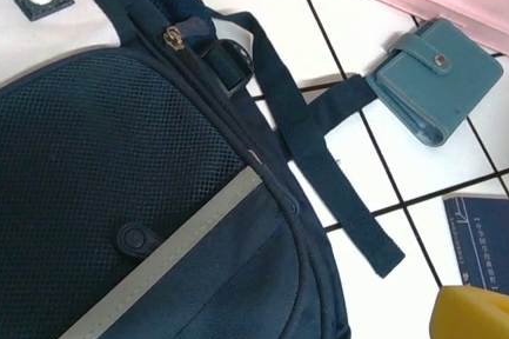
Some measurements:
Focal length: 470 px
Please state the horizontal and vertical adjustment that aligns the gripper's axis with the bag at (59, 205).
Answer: 5.9 centimeters to the left, 3.8 centimeters down.
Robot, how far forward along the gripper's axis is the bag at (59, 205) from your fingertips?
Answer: Approx. 8.9 centimeters.
